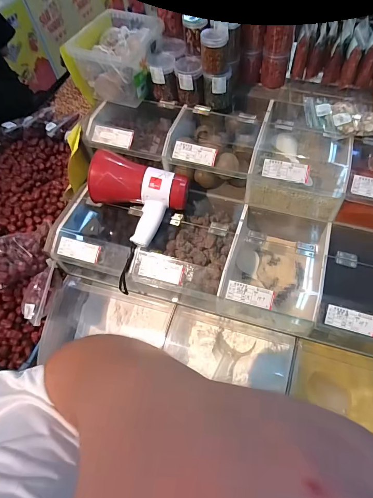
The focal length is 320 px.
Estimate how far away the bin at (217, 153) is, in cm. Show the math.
Edge pixels: (165, 139), (251, 160)
Real span ~ 21.3 cm
Span in pixels = sqrt((251 - 165)**2 + (160 - 139)**2) = 89 px
Distance from the camera = focal length * real span / span in pixels = 320 * 21.3 / 89 = 76.6 cm
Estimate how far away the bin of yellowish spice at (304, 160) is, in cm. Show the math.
Edge pixels: (312, 99), (287, 214)
Real span ~ 27.5 cm
Span in pixels = sqrt((312 - 287)**2 + (214 - 99)**2) = 118 px
Distance from the camera = focal length * real span / span in pixels = 320 * 27.5 / 118 = 74.6 cm
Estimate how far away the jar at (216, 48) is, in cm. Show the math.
Edge pixels: (214, 27), (214, 75)
Real span ~ 10.1 cm
Span in pixels = 75 - 27 = 48 px
Distance from the camera = focal length * real span / span in pixels = 320 * 10.1 / 48 = 67.3 cm
